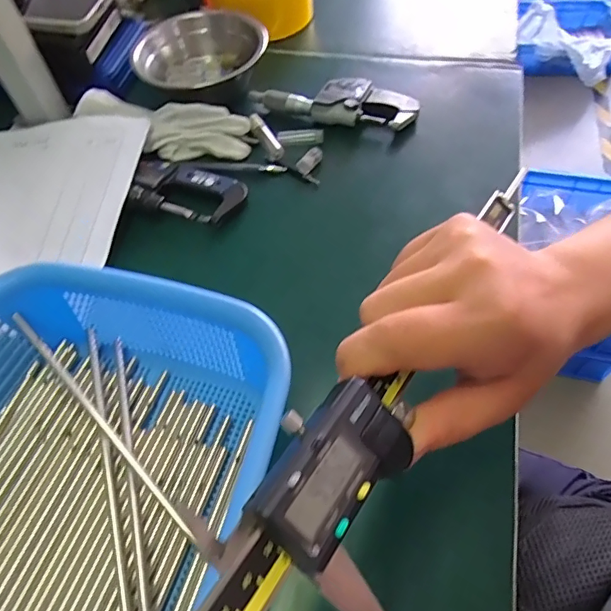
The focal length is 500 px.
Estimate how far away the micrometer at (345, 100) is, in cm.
46.9
